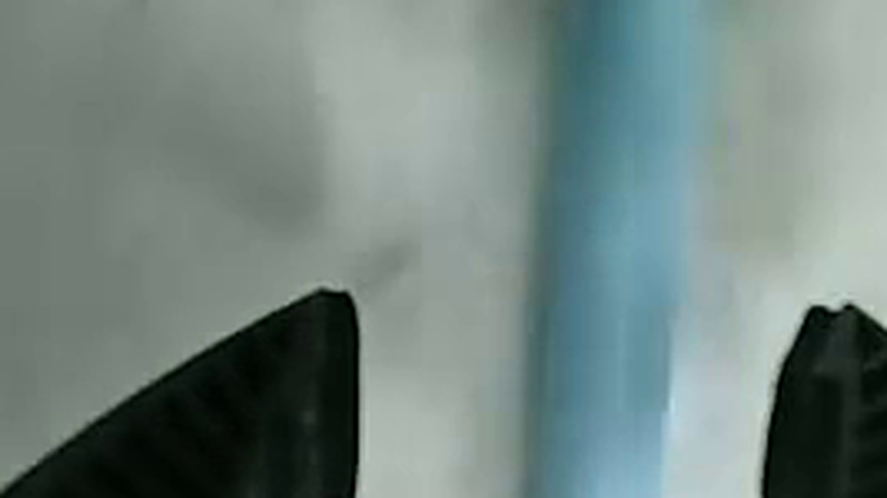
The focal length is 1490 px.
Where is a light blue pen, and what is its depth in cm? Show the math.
Location: (612, 317)
Opposite edges: (528, 387), (670, 401)
Size in the image = sqrt((670 - 528)^2 + (401 - 387)^2) = 143 px
Real size: about 1.6 cm
Distance from the camera = focal length * real size / size in the image = 1490 * 1.6 / 143 = 16.7 cm
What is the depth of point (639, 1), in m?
0.146
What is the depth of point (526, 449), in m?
0.171
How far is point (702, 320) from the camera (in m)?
0.165
